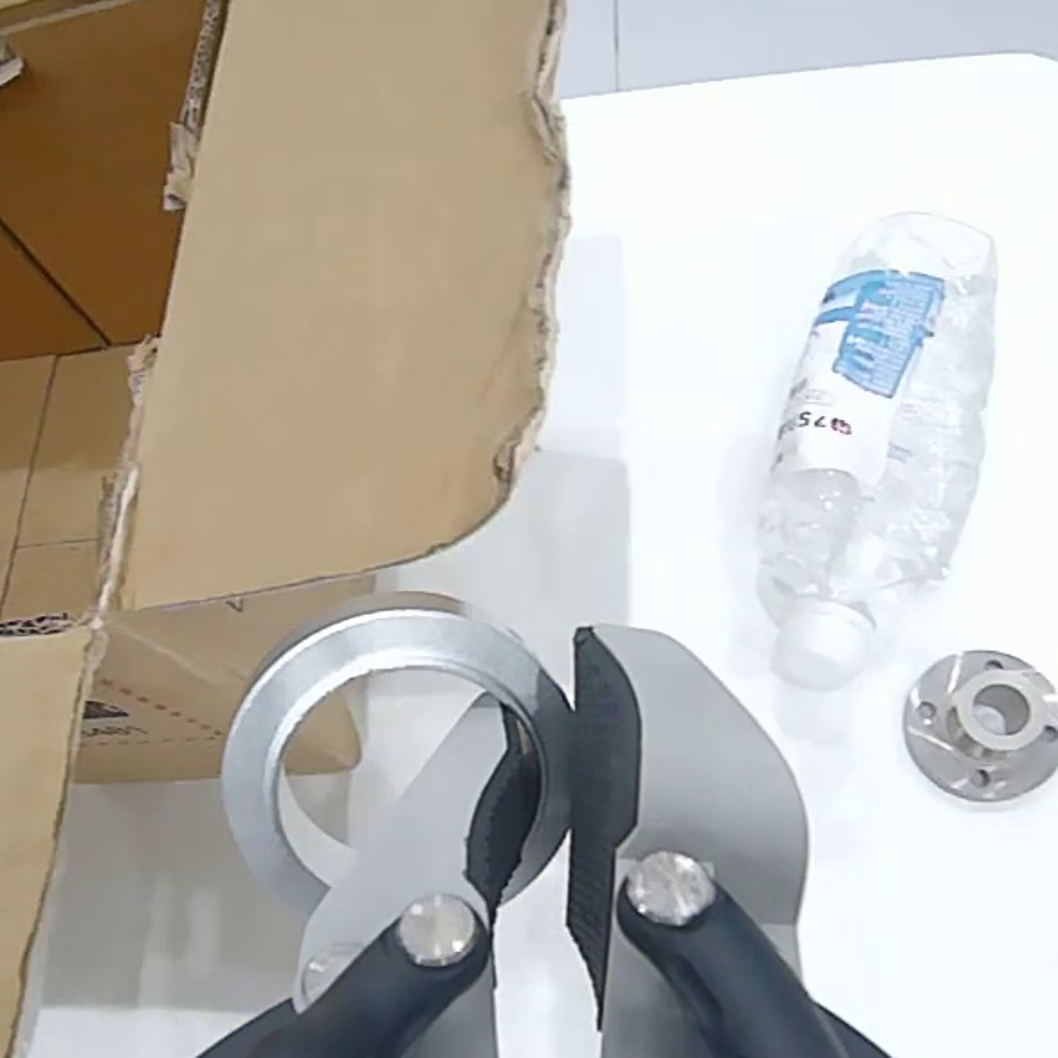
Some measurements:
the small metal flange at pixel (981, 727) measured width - 5.6 cm
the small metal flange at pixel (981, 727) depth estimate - 30.9 cm
